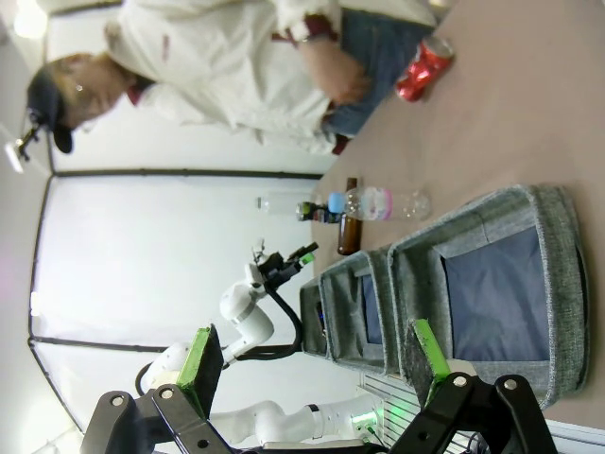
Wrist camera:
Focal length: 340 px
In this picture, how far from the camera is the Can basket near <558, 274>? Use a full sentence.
The Can basket near <558, 274> appears at a camera distance of 24.5 cm.

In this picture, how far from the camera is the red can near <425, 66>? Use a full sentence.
The red can near <425, 66> appears at a camera distance of 47.4 cm.

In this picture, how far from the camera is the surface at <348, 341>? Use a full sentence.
The surface at <348, 341> appears at a camera distance of 79.1 cm.

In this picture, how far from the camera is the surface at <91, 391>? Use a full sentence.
The surface at <91, 391> appears at a camera distance of 139.1 cm.

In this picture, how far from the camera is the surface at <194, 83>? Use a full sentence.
The surface at <194, 83> appears at a camera distance of 70.8 cm.

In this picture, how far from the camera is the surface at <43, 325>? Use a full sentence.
The surface at <43, 325> appears at a camera distance of 135.0 cm.

